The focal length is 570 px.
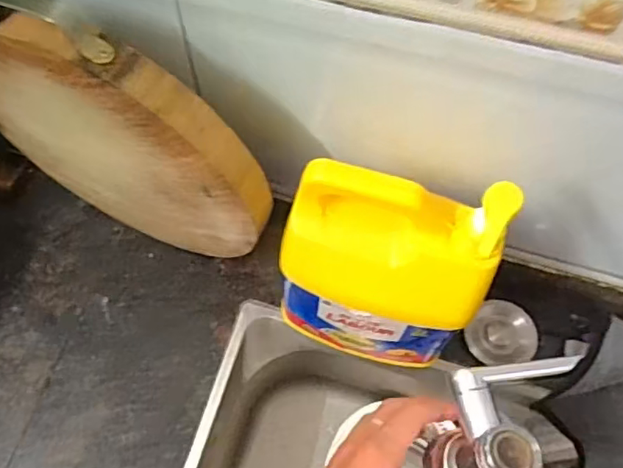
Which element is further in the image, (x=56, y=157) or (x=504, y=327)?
(x=504, y=327)

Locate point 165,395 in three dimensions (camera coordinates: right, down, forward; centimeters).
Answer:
(-17.9, 19.8, 69.5)

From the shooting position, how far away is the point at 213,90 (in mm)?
579

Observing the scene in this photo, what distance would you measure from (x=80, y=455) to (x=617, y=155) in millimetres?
835

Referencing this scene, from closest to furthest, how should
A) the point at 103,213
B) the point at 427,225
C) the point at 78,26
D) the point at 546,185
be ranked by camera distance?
the point at 78,26, the point at 427,225, the point at 546,185, the point at 103,213

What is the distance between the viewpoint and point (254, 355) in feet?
2.359

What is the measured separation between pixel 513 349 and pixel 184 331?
1.345 feet

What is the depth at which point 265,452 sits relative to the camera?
2.739 feet

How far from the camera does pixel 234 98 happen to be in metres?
0.594

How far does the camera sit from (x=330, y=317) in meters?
0.596

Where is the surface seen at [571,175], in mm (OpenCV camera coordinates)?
(266, -60, 608)

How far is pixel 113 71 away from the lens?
0.444 metres

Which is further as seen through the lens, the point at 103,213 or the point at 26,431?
the point at 103,213

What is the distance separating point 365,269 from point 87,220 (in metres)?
0.443

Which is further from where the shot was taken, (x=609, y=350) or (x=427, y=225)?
(x=427, y=225)

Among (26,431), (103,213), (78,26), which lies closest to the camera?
(78,26)

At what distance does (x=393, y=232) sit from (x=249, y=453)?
1.590 ft

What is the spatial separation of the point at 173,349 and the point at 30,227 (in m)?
0.272

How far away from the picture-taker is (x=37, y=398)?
68.5 cm

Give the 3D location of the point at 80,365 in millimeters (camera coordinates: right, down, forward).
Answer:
(-291, 165, 705)

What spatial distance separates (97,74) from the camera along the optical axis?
1.444 feet

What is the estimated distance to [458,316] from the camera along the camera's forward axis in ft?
1.731

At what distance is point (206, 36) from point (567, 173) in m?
0.386
